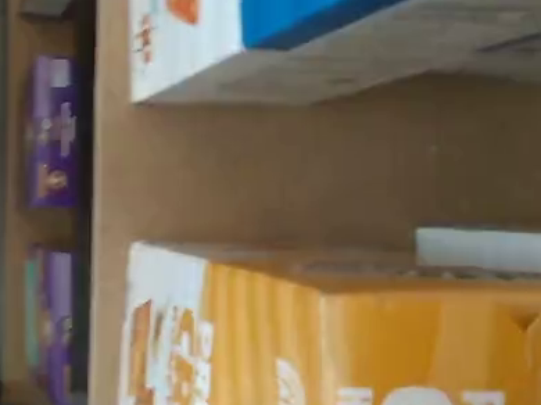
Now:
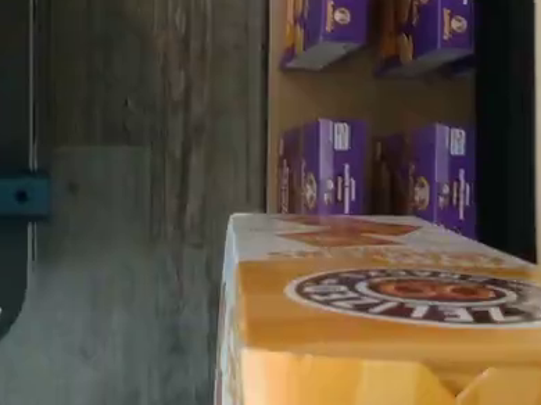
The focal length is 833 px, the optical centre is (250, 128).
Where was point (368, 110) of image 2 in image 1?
hidden
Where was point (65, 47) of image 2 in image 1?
out of view
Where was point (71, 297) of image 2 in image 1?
out of view
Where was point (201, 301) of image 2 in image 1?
out of view
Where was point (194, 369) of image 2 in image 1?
out of view
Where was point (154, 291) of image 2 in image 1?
out of view
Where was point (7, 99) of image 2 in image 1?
out of view
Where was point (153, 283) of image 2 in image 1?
out of view
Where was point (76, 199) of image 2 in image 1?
out of view
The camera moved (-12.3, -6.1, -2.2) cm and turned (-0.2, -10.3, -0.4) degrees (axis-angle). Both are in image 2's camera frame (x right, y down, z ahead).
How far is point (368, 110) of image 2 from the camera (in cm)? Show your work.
Same point in image 1: hidden, so can't triangulate
Depth by eye ≈ 102.4 cm
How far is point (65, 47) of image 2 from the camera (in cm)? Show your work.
Same point in image 1: out of view, so can't triangulate
Depth by eye ≈ 104.2 cm
